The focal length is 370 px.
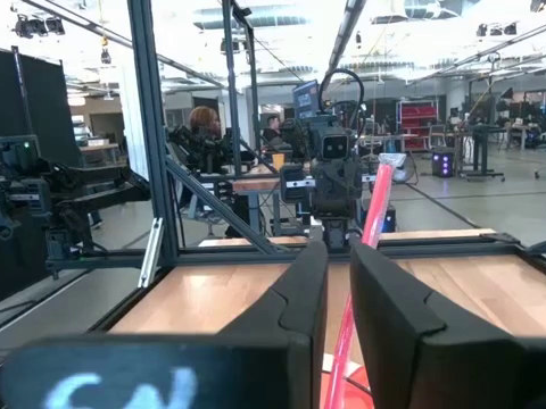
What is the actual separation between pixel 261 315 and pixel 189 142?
251.5 cm

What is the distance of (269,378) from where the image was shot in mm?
35

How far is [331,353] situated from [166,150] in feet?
1.811

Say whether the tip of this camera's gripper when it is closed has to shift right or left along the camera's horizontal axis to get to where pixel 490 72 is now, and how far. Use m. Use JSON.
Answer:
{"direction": "right", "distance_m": 2.732}

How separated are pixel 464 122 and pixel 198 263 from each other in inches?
185.43

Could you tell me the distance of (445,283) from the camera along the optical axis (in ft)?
2.058

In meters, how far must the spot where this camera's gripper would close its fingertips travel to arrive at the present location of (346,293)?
0.550

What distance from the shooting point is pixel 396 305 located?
0.218 ft

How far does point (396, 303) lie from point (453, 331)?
0.012 metres

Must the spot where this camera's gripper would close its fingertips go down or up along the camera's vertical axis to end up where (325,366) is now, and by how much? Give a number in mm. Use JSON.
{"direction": "down", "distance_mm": 176}

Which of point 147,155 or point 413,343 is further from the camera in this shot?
point 147,155

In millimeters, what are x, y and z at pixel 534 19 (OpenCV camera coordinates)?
(3160, -2240, 4131)

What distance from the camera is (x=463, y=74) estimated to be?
4496 millimetres

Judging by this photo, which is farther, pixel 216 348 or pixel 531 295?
pixel 531 295

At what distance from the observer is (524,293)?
55.6 centimetres

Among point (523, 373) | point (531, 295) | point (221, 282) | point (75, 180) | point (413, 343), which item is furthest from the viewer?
point (75, 180)

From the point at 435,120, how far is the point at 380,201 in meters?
5.030

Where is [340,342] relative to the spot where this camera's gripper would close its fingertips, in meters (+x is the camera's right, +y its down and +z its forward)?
(0.012, 0.047, 0.062)

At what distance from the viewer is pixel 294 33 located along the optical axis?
14.413ft

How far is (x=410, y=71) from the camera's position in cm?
453.0

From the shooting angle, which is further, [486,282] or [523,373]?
[486,282]

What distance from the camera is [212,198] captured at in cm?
84.8

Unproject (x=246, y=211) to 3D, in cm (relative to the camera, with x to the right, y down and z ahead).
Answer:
(-15.9, 4.5, 229.5)

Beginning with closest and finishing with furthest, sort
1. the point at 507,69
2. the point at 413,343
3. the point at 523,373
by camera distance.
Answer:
the point at 523,373 < the point at 413,343 < the point at 507,69

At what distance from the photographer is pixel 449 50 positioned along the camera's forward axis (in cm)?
439.0

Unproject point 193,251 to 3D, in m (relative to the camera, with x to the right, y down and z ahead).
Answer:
(-0.184, 0.111, 0.885)

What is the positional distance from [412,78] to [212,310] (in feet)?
15.491
